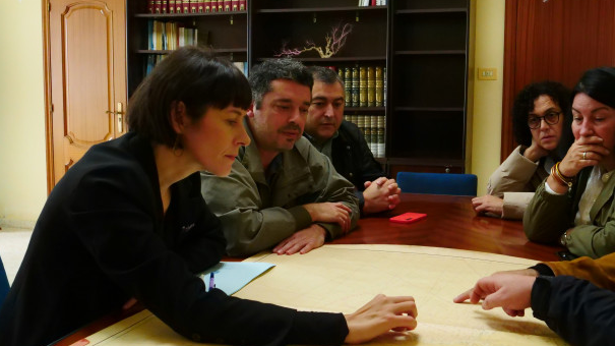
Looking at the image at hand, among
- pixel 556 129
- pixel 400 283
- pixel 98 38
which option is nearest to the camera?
pixel 400 283

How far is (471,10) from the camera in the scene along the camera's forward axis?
4.54m

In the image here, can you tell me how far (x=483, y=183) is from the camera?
4.86 metres

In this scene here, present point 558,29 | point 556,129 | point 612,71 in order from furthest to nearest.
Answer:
point 558,29, point 556,129, point 612,71

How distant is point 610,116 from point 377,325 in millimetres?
1246

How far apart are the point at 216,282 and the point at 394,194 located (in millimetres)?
1341

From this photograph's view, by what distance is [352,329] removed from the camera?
116 centimetres

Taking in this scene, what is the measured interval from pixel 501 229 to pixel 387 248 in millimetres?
637

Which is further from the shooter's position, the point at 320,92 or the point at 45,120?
the point at 45,120

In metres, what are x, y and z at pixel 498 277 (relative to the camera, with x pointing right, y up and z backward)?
(0.41, -0.22, -1.34)

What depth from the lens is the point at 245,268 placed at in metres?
1.69

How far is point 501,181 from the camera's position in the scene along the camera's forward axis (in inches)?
125

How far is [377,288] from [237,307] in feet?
1.49

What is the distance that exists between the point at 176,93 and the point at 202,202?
38cm

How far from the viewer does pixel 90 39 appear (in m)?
5.75

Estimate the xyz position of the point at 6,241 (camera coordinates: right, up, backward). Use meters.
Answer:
(-2.59, -0.59, -5.54)

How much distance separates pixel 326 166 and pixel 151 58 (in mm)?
3261

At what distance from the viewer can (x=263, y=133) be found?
7.74 ft

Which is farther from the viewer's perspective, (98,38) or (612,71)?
(98,38)

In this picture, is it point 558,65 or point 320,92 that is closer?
point 320,92

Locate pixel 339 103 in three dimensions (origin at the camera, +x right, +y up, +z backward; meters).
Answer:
(0.18, 0.39, -3.54)

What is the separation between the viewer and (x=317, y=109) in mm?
3480

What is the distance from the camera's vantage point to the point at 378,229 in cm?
235
